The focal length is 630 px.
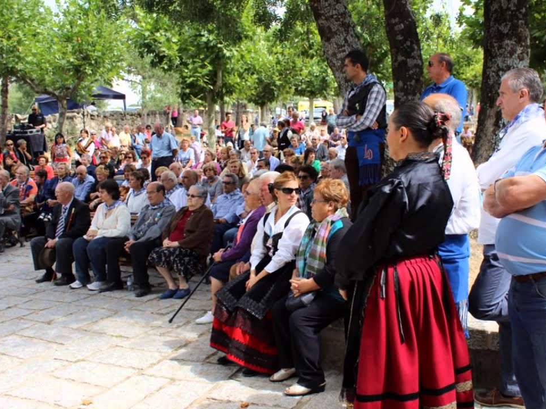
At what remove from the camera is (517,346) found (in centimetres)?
284

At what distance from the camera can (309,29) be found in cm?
1160

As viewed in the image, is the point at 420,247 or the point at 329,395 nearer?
the point at 420,247

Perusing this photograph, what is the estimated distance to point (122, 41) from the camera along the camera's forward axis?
24.8 metres

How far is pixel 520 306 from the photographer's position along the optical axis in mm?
2683

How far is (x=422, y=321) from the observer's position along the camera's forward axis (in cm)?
294

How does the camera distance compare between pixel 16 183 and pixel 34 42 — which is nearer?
pixel 16 183

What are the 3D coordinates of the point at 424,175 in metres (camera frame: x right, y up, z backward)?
(0.70, 0.13, -2.90)

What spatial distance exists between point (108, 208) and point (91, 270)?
3.67ft

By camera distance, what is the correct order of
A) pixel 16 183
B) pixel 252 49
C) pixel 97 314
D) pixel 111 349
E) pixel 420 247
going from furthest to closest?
pixel 252 49, pixel 16 183, pixel 97 314, pixel 111 349, pixel 420 247

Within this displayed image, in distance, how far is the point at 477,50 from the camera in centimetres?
3390

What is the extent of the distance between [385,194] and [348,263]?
39cm

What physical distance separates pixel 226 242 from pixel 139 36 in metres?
13.4

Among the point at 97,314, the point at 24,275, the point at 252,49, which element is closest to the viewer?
the point at 97,314

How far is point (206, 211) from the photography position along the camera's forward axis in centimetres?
703

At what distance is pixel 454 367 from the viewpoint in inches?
120

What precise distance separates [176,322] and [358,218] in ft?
12.1

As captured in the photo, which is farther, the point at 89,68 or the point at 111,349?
the point at 89,68

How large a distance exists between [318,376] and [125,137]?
20012 millimetres

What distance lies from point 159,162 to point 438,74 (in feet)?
29.9

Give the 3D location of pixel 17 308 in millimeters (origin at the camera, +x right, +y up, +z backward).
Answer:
(-2815, -1150, -7013)

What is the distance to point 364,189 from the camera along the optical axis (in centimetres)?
582

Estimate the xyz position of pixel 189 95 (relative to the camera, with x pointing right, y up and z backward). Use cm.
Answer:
(-260, 343, -1977)
